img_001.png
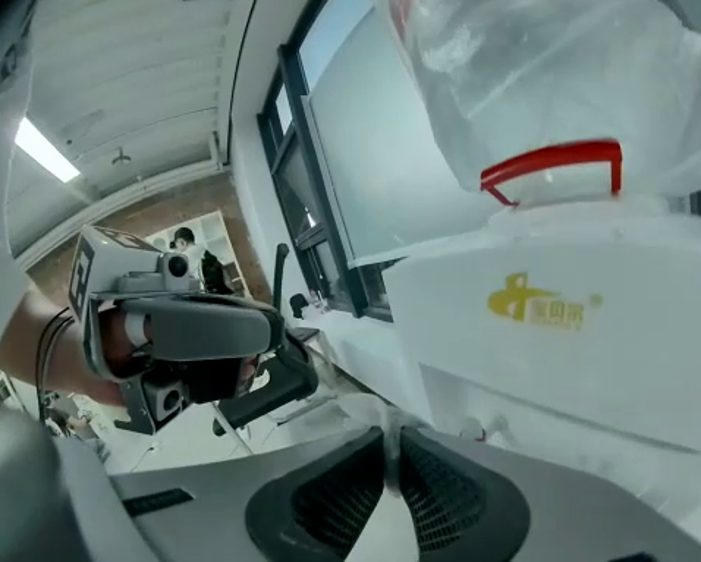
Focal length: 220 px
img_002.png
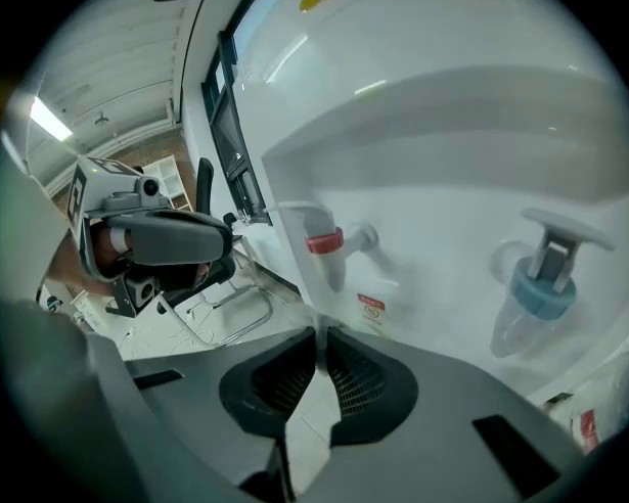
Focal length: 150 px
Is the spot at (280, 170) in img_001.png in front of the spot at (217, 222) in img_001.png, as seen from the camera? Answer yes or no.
Yes

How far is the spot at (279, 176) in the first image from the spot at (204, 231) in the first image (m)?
Roughly 1.30m

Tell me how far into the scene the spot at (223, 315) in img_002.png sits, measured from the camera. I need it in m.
Roughly 1.05m

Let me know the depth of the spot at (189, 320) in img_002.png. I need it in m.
Roughly 1.06m

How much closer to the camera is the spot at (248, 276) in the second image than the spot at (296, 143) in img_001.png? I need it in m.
0.22m

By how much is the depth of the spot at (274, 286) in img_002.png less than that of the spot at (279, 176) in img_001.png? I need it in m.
0.97m

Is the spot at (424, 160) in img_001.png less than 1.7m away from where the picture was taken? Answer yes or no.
Yes

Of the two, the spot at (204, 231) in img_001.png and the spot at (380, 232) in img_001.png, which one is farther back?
The spot at (204, 231) in img_001.png

